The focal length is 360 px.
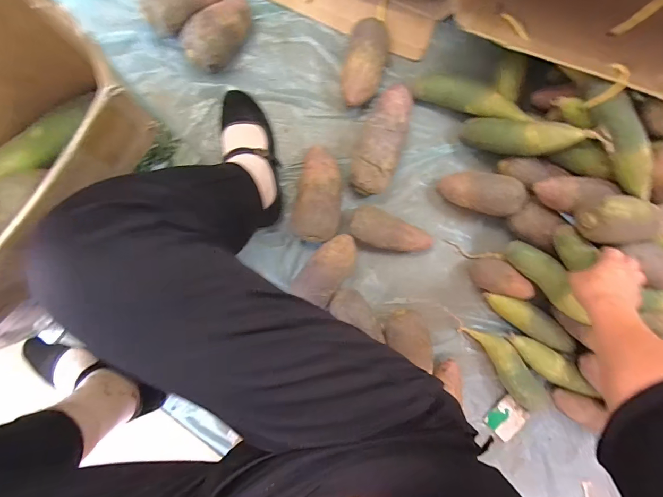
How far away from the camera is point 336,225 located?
2.012 feet

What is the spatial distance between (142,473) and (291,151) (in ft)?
1.69

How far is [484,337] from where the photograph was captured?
2.217 feet

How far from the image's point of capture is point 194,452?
0.60m

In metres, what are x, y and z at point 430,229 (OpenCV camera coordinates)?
(0.190, -0.036, 0.688)

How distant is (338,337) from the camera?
31.2 cm

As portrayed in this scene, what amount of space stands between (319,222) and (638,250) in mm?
520

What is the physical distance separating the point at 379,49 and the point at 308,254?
38.0cm

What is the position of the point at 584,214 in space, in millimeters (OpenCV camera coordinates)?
(396, -53, 559)

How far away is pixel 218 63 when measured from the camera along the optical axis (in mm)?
595

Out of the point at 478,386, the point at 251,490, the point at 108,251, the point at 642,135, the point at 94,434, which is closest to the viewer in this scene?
the point at 108,251

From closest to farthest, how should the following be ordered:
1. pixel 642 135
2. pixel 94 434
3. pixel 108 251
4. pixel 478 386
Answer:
pixel 108 251 < pixel 94 434 < pixel 642 135 < pixel 478 386

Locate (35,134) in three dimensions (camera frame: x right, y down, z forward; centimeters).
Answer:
(-34.2, -13.3, 41.3)

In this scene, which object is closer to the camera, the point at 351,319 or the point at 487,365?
the point at 351,319

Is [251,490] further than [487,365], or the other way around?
[487,365]

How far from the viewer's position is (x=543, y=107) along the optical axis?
2.298 ft

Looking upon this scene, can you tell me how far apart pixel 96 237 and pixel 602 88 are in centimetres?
69.7

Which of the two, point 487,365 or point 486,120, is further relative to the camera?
point 487,365

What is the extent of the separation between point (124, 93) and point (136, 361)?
21.4 cm

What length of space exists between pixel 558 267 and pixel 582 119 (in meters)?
0.25

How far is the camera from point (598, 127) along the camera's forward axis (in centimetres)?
56.6

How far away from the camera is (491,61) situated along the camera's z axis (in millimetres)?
686

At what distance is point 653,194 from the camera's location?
0.60 metres
